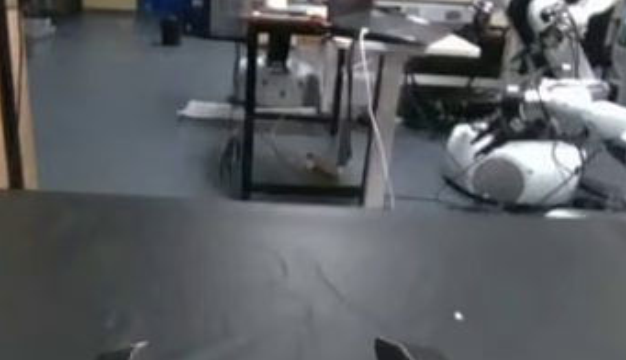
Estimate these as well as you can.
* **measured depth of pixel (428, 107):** 3.81 m
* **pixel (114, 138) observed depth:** 3.07 m
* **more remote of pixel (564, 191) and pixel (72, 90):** Pixel (72, 90)
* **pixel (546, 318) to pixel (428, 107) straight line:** 3.44 m
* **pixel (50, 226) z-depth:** 0.49 m
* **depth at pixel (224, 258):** 0.48 m
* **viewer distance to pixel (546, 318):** 0.45 m
